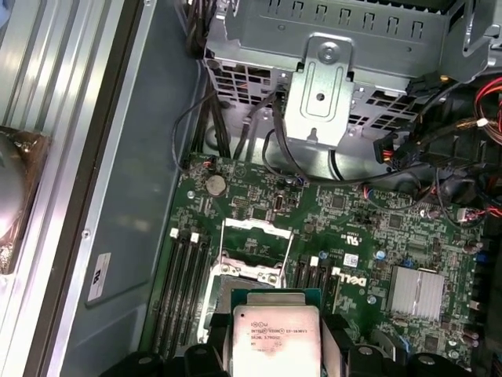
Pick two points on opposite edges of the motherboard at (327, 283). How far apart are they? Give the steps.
True span ≈ 30.7 cm
Endpoints: (163, 250), (475, 313)
Span in pixels = √((475 - 163)² + (313 - 250)²) = 318 px
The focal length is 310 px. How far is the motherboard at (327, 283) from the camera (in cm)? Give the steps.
Depth = focal length · true span / span in pixels = 310 · 30.7 / 318 = 29.9 cm
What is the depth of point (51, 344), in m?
0.159
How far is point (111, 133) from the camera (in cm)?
17.2
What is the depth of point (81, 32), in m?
0.366
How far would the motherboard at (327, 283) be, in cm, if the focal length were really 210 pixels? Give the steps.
Depth = focal length · true span / span in pixels = 210 · 30.7 / 318 = 20.3 cm
